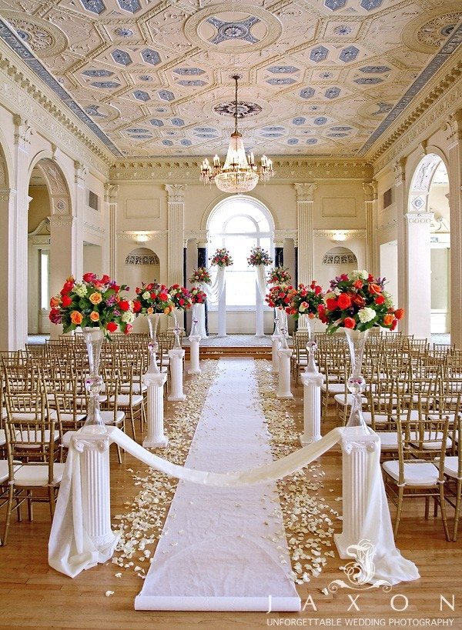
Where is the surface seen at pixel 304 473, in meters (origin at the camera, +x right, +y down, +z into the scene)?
(0.75, 1.62, 4.87)

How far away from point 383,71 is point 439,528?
30.2 feet

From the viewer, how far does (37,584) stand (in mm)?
2992

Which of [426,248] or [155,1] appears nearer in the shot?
[155,1]

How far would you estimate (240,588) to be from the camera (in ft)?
9.49

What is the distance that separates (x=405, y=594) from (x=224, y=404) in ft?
17.3

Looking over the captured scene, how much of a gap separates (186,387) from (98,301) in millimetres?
6052

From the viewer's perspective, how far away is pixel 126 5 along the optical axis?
7398 millimetres

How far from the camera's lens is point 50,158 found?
11820 mm

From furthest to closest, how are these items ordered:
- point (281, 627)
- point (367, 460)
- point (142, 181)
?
point (142, 181), point (367, 460), point (281, 627)

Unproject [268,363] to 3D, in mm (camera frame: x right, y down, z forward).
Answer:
(1016, 1319, 12945)

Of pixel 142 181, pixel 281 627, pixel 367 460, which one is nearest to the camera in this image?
pixel 281 627

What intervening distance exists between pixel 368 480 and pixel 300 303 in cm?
380

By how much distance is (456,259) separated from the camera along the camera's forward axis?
383 inches

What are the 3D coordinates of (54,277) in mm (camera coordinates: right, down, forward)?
(-4988, -1065, 13438)

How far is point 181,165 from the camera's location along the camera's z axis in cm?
1678

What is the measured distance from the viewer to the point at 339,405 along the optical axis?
22.2 feet

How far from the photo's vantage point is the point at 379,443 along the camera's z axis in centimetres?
321

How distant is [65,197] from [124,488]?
10737 mm

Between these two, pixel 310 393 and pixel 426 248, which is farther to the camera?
pixel 426 248

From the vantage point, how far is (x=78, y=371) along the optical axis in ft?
25.6

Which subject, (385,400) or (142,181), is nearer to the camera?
(385,400)

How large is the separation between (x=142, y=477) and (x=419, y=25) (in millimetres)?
8265
